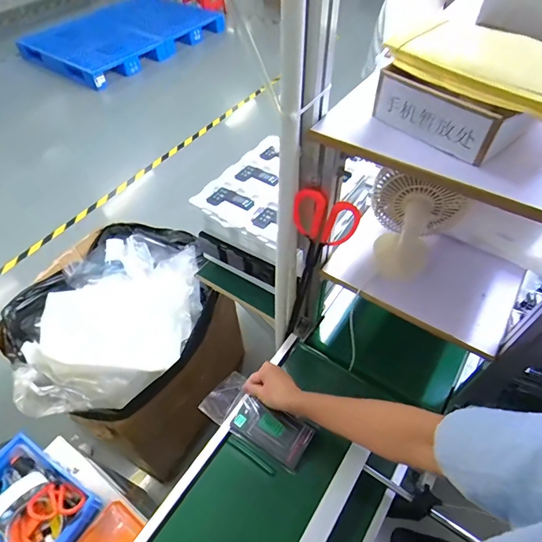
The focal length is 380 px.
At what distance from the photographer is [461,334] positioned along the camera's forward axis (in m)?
0.737

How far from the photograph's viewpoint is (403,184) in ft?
1.915

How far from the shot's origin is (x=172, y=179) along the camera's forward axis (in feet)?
8.116

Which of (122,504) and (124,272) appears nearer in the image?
(122,504)

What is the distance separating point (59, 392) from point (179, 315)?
0.340 m

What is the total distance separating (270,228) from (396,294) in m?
0.281

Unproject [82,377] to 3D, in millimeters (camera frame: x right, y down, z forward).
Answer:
(-469, 265, 956)

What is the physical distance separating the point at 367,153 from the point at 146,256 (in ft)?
2.908

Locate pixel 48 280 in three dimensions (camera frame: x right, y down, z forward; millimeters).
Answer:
(-676, 27, 1166)

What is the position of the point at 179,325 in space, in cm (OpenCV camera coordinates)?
(-25.6, 15.2, 106.9)

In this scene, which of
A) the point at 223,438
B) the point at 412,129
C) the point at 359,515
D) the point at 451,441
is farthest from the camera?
the point at 223,438

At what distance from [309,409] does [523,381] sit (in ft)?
1.328

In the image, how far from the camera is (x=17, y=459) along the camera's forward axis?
69.4cm

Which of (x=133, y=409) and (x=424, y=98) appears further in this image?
(x=133, y=409)

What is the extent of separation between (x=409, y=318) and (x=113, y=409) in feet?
2.328

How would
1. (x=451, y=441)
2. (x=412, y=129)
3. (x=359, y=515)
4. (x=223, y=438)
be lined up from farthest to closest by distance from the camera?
(x=223, y=438) → (x=359, y=515) → (x=412, y=129) → (x=451, y=441)

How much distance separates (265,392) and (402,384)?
1.055ft

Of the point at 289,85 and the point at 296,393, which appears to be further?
the point at 296,393

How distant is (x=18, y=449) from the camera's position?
2.218ft

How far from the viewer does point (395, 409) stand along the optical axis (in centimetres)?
51.4

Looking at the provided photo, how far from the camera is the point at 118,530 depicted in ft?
2.119

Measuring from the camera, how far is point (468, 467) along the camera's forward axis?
14.94 inches

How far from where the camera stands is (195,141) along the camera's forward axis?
2519 millimetres
